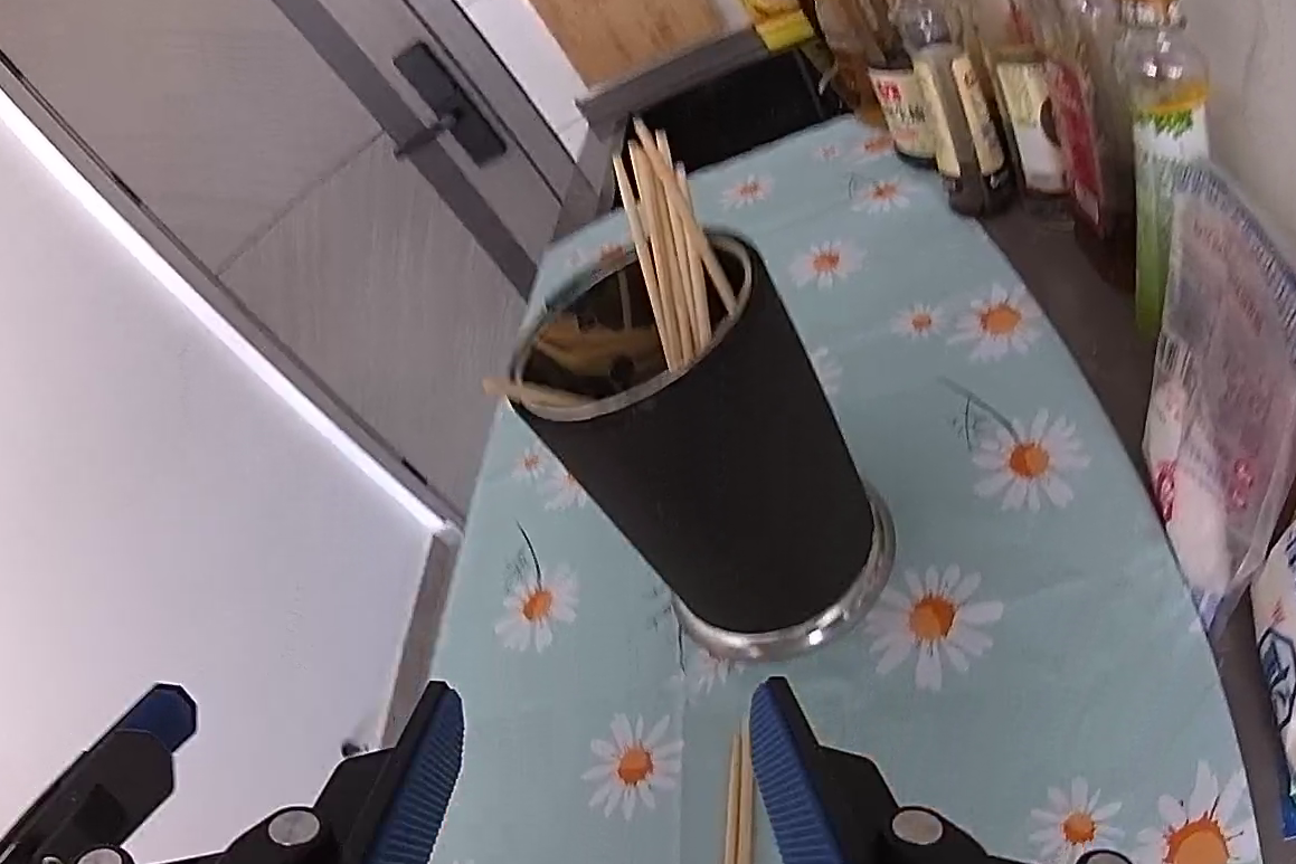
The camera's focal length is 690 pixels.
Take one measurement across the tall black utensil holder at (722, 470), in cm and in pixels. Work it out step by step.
True span ≈ 9.5 cm
Edges: (632, 542), (824, 395)
Apparent span = √((824 - 632)² + (542 - 395)²) = 242 px
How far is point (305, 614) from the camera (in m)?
1.553
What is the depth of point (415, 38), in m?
0.946
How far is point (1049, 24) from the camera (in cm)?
22.3
